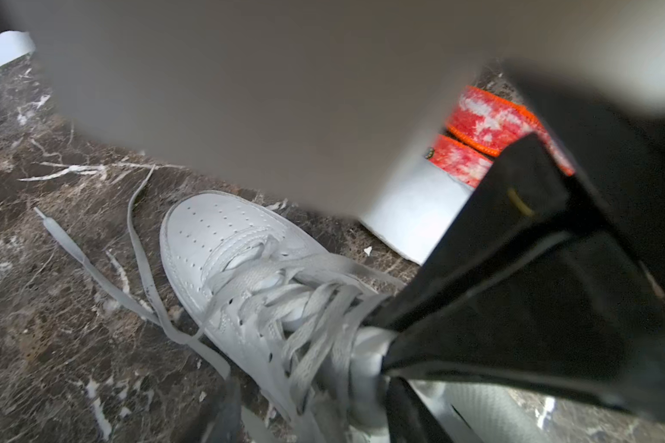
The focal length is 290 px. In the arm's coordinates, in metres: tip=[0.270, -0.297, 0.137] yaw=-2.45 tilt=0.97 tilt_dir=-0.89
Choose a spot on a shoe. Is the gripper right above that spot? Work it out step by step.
Shoe: at (215, 243)
Going straight down, the gripper lands at: (309, 390)
Offset right in the image ≈ -0.057 m
Offset up in the image ≈ 0.077 m
Image right, in the arm's axes = (cos(yaw), sin(yaw)) = (cos(-2.45), sin(-2.45)) = (-0.770, -0.638)
Image up, in the arm's axes = (-sin(yaw), cos(yaw)) = (0.638, -0.770)
Move = offset right · image right + offset up · image up = -0.057 · (-0.770, -0.638) + 0.077 · (0.638, -0.770) = (0.093, -0.023) m
Target = tip + move = (0.270, -0.297) + (0.093, -0.023) = (0.363, -0.320) m
Distance to move = √(0.093² + (-0.023)²) = 0.096 m
Lined up (within 0.02 m)? 0.096 ≥ 0.02, so no
